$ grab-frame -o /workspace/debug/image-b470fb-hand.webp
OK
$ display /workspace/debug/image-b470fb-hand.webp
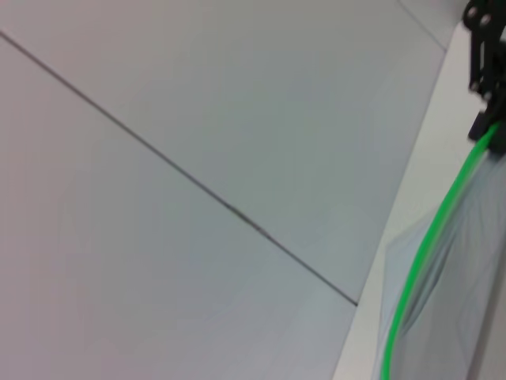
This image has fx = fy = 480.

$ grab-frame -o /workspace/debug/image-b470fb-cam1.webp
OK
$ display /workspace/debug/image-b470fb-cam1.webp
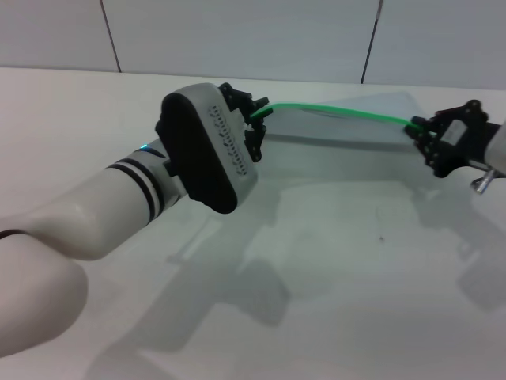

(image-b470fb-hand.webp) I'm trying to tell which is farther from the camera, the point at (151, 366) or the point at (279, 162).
point at (279, 162)
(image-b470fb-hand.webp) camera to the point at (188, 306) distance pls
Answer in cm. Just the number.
38.6
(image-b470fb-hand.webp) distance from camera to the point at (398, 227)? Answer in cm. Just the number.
51.4
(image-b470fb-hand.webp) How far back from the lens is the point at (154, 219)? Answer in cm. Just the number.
38.8
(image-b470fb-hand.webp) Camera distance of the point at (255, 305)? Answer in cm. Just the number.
42.0
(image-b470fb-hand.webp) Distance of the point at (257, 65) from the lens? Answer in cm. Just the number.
48.8
